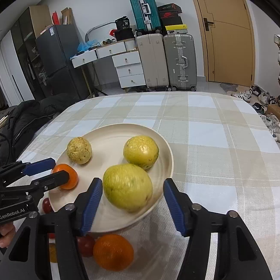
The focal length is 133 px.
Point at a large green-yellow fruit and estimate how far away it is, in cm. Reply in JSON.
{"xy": [127, 190], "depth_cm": 11.3}
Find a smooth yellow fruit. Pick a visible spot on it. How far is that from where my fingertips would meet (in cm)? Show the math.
Where the fingertips would meet: pixel (133, 185), depth ≈ 12.9 cm
Smooth yellow fruit: pixel (141, 152), depth ≈ 15.5 cm
Ahead = object depth - fingertip depth = 15.5 - 12.9 = 2.6 cm
Right of the fingertips ≈ 0.9 cm
Down from the fingertips ≈ -3.3 cm
Distance = √(ahead² + right² + down²) = √(2.6² + 0.9² + (-3.3)²) = 4.3 cm
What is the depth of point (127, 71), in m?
1.47
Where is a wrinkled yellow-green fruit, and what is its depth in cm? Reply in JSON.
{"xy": [79, 150], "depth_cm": 19.4}
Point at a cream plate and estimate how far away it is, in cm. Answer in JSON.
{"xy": [113, 133], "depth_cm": 24.5}
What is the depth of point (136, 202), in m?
0.11
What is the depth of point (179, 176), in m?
0.17
